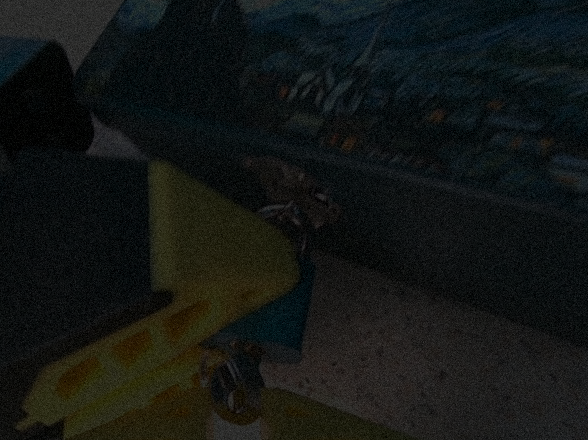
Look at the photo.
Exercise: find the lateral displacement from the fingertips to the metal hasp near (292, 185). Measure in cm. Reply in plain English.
The left/right displacement of the metal hasp near (292, 185) relative to the tool tip is 1.4 cm right.
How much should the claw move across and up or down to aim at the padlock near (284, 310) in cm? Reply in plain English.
Aiming the tool tip at the padlock near (284, 310) without moving forward requires 1.0 cm right and 1.5 cm up.
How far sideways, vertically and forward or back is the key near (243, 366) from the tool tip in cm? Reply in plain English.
The hand-frame displacement from the fingertips to the key near (243, 366) is 0.1 cm right, 0.5 cm up and 0.8 cm forward.
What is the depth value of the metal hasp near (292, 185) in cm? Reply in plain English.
The image puts the metal hasp near (292, 185) at a depth of 11.2 cm.
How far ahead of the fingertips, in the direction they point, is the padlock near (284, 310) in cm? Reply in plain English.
The remaining forward travel before the fingers are even with the padlock near (284, 310) is 1.5 cm.
